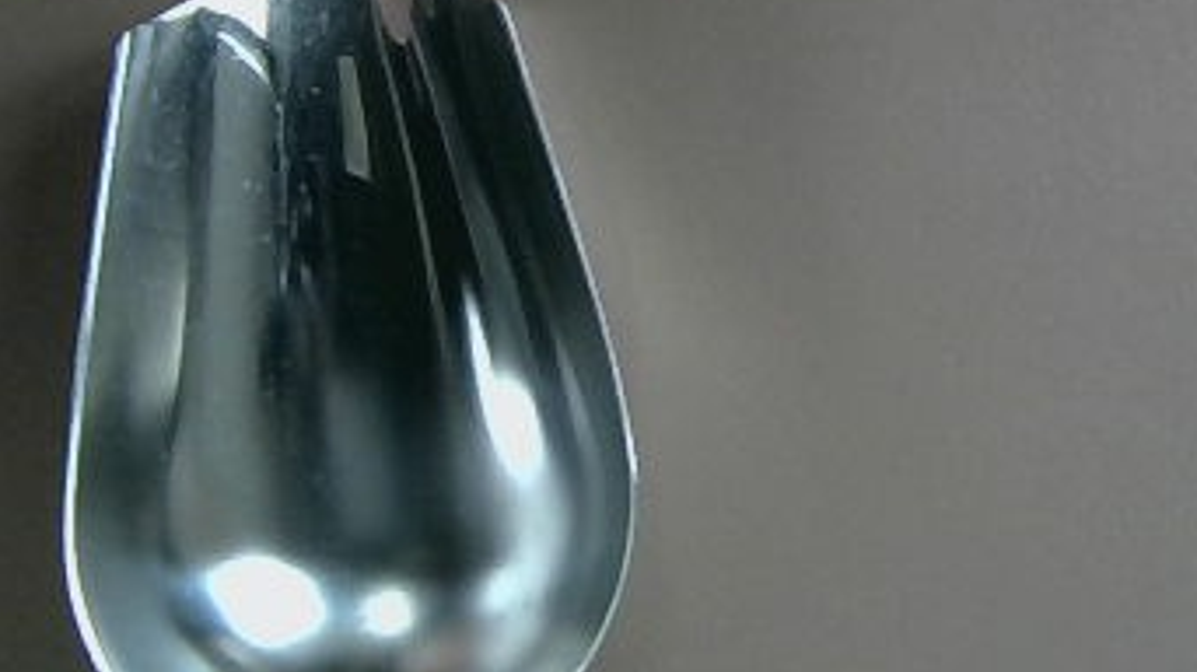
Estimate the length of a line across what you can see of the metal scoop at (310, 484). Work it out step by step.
Actual size: about 9.9 cm
Endpoints: (68, 484), (631, 484)
Size in pixels = 631 - 68 = 563 px
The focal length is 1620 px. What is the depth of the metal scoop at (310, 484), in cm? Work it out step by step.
Depth = focal length * actual size / size in pixels = 1620 * 9.9 / 563 = 28.5 cm
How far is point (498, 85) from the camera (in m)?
0.30
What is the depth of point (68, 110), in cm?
30.9
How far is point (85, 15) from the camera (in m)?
0.31
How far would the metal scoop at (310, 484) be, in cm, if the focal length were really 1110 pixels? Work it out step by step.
Depth = focal length * actual size / size in pixels = 1110 * 9.9 / 563 = 19.5 cm
